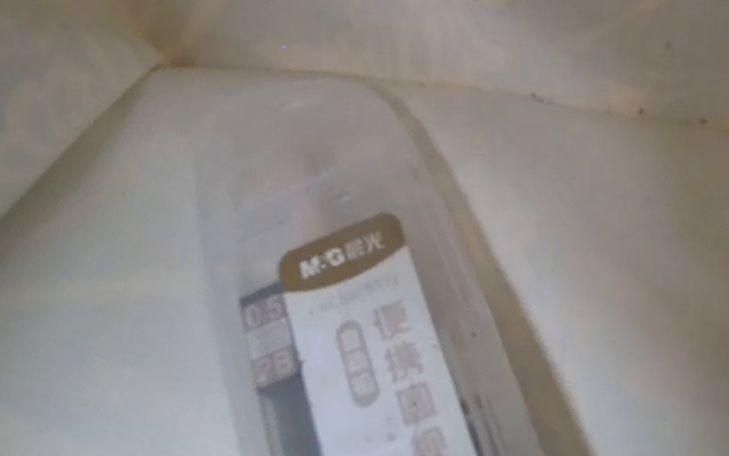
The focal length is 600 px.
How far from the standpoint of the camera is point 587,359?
112 millimetres

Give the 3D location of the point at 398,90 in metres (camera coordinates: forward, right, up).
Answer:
(0.168, 0.011, 0.034)

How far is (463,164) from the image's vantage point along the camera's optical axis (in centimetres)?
14.9

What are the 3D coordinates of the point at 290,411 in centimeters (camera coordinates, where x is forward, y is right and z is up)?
(10.7, -1.3, -3.1)

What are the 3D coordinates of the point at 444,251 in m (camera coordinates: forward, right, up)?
(0.123, 0.017, -0.005)

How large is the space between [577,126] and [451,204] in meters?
0.037

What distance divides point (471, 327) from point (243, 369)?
0.046 meters

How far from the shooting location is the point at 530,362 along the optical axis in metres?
0.115

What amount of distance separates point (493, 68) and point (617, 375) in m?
0.079

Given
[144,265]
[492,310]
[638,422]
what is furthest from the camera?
[144,265]

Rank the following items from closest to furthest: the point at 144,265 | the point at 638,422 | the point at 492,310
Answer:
the point at 638,422 < the point at 492,310 < the point at 144,265

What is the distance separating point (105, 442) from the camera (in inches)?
4.98

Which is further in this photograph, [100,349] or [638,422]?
[100,349]

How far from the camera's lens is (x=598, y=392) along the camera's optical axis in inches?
4.25

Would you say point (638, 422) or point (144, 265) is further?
point (144, 265)

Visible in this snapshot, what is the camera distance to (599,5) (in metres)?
0.132

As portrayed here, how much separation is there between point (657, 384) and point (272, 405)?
2.87 inches

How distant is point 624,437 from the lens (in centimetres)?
10.2

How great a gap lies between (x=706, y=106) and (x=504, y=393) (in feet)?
0.269

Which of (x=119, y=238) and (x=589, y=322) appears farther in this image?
(x=119, y=238)

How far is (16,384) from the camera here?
141mm

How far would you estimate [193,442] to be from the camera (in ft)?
0.399

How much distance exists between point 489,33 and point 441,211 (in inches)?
1.77
